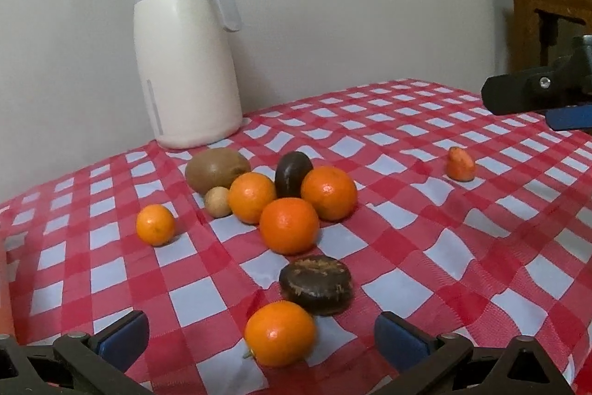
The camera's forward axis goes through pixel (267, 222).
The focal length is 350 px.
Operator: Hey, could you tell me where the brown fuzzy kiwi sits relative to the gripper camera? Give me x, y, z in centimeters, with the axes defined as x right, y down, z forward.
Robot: [-3.7, -5.1, 28.3]
